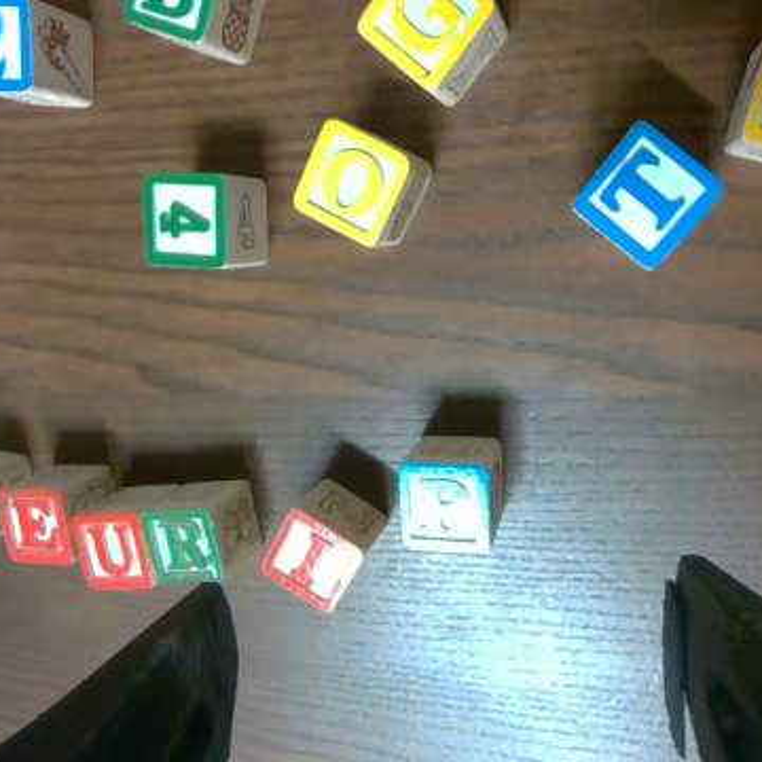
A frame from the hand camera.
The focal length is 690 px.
### fingertips to the yellow cube @ (x=367, y=180), full move in tool frame pls
The yellow cube @ (x=367, y=180) is 0.8in left, 1.5in up and 5.5in forward.

